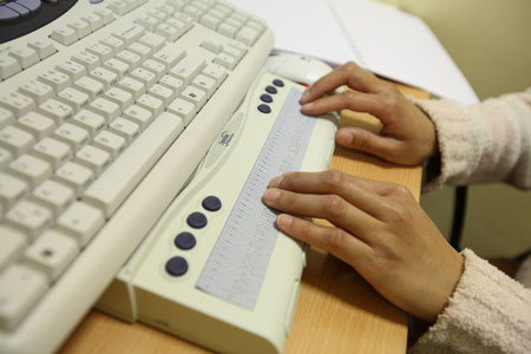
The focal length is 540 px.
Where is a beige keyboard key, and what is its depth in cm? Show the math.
Location: (133, 164)
Opposite edges: (96, 204), (177, 117)
Span in pixels = √((177 - 96)² + (204 - 117)²) = 119 px
True span ≈ 8.8 cm
Distance from the camera = focal length × true span / span in pixels = 540 × 8.8 / 119 = 39.9 cm
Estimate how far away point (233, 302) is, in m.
0.378
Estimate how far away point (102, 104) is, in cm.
41.6
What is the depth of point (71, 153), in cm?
38.2
